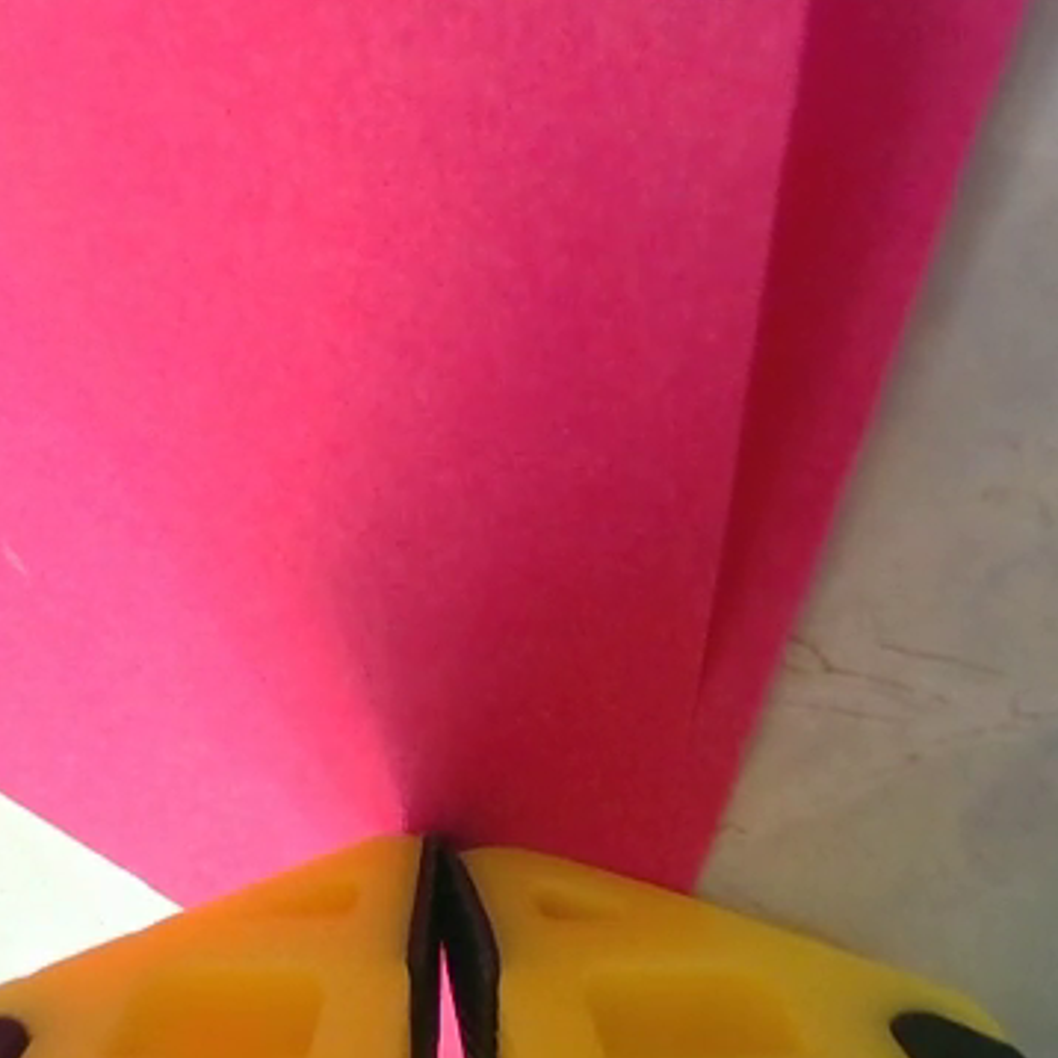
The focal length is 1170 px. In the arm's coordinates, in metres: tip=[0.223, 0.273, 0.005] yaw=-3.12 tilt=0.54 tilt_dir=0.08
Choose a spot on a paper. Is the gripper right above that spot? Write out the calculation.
Paper: at (326, 172)
Where the gripper would land: (460, 893)
Error right in the picture ≈ -0.007 m
Error up in the picture ≈ 0.057 m
Picture right, in the arm's axes = (cos(yaw), sin(yaw)) = (cos(-3.12), sin(-3.12)) = (-1.000, -0.022)
Picture up, in the arm's axes = (-sin(yaw), cos(yaw)) = (0.022, -1.000)
Move = error right * picture right + error up * picture up = -0.007 * (-1.000, -0.022) + 0.057 * (0.022, -1.000) = (0.008, -0.057) m
New position = tip + move = (0.223, 0.273) + (0.008, -0.057) = (0.231, 0.216) m
Length of the move = sqrt(0.008^2 + (-0.057)^2) = 0.058 m
Lined up (within 0.02 m)? 0.058 >= 0.02, so no
